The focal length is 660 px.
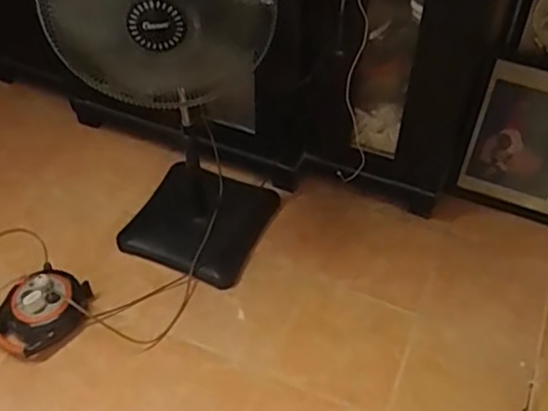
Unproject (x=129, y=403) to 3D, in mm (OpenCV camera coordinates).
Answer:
(-333, 457, 1550)

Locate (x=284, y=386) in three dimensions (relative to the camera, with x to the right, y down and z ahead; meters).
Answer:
(0.024, 0.419, 1.536)

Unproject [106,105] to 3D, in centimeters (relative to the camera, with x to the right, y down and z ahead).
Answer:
(-53.2, -31.8, 209.8)

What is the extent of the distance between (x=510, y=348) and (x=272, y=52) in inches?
36.71

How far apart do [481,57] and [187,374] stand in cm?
113.2

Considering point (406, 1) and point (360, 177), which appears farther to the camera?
point (360, 177)

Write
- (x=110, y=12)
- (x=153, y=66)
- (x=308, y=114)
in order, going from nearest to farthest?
1. (x=110, y=12)
2. (x=153, y=66)
3. (x=308, y=114)

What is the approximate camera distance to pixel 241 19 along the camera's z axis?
4.813ft

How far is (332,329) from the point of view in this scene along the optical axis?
1643 millimetres

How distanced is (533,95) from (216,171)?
919 millimetres

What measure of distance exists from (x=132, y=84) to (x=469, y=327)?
1011 mm

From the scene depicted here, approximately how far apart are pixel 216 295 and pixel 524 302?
79.5 centimetres

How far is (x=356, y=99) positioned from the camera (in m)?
1.753

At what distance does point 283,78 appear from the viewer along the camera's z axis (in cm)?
169.0

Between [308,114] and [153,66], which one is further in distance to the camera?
[308,114]

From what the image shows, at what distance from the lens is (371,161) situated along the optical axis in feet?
5.959

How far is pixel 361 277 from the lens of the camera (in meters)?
1.758

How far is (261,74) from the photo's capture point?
167.5 centimetres

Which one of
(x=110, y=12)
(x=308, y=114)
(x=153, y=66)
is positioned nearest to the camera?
(x=110, y=12)

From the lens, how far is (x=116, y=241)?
5.933 ft

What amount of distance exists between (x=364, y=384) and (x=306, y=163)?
64.8cm

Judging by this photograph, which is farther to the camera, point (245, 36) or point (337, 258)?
point (337, 258)

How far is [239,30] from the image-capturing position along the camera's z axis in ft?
4.926
